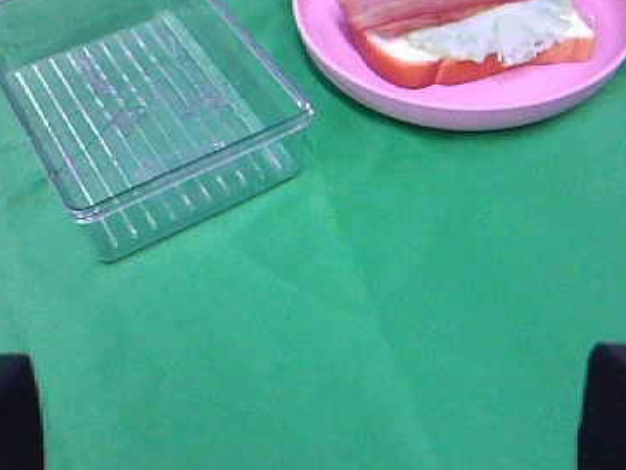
- In this picture, how far from the camera is the sandwich at [471, 7]?
- 20.4 inches
- How far to go forward till I'm level with the bacon at [398, 2]?
- 16.5 inches
- what sideways move puts the gripper in line with the bacon at [398, 2]?
- 2.4 inches to the right
- Lateral offset direction of the sandwich at [471, 7] relative to the TCP: left or right?
- right
